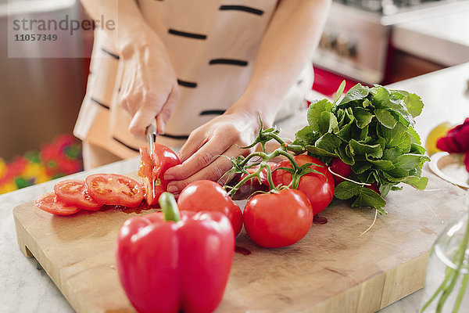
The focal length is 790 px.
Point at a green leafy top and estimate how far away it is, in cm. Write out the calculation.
Position in the image: (368, 139)
Edge pixels: (313, 102), (426, 181)
Apparent span = √((426 − 313)² + (181 − 102)²) = 138 px
Actual span ≈ 14.7 cm
Depth = focal length × actual span ÷ apparent span = 790 × 14.7 ÷ 138 = 84.2 cm
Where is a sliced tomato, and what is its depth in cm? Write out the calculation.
Position in the image: (155, 170)
Edge pixels: (149, 204), (160, 145)
Apparent span = √((160 − 149)² + (204 − 145)²) = 60 px
Actual span ≈ 6.6 cm
Depth = focal length × actual span ÷ apparent span = 790 × 6.6 ÷ 60 = 86.9 cm
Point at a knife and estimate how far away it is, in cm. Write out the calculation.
Position in the image: (151, 142)
Edge pixels: (153, 120), (153, 197)
Apparent span = 197 − 120 = 77 px
Actual span ≈ 8.9 cm
Depth = focal length × actual span ÷ apparent span = 790 × 8.9 ÷ 77 = 91.3 cm
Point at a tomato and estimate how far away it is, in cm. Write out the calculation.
Position in the image: (277, 218)
Edge pixels: (245, 226), (312, 210)
Apparent span = √((312 − 245)² + (226 − 210)²) = 69 px
Actual span ≈ 6.7 cm
Depth = focal length × actual span ÷ apparent span = 790 × 6.7 ÷ 69 = 76.7 cm
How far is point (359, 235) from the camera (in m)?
0.81
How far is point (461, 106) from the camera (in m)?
1.21
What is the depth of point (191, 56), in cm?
109.2
